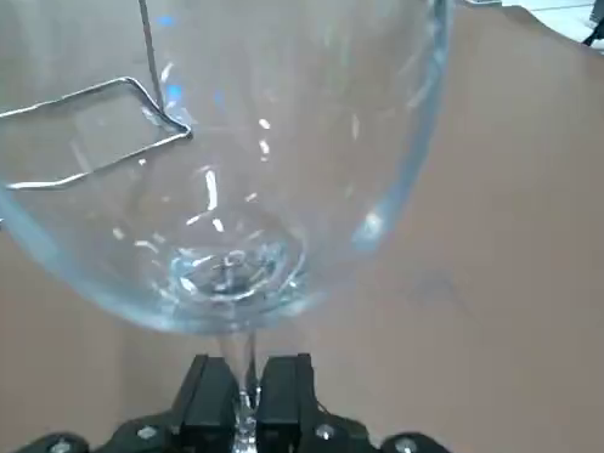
(1) Farther one, the point at 124,403 or the point at 594,267?
Solution: Comparing the point at 594,267 and the point at 124,403, the more distant object is the point at 594,267.
(2) What distance is the point at 566,310 from the camera at?
Solution: From the lens, the point at 566,310 is about 227mm away.
(3) What distance separates the point at 52,375 from the camera?
Solution: The distance between the lens and the point at 52,375 is 199mm.
(4) What's the camera depth reading for the point at 515,340?
Solution: The point at 515,340 appears at a camera distance of 213mm.
